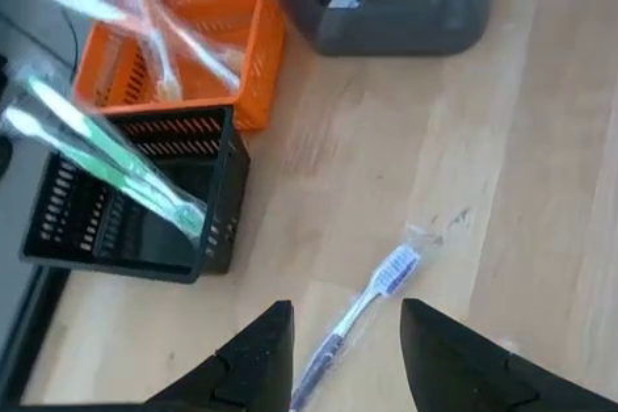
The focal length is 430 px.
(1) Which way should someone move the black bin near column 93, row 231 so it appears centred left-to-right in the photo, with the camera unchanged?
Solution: right
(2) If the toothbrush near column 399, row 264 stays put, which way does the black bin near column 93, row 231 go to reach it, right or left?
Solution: right
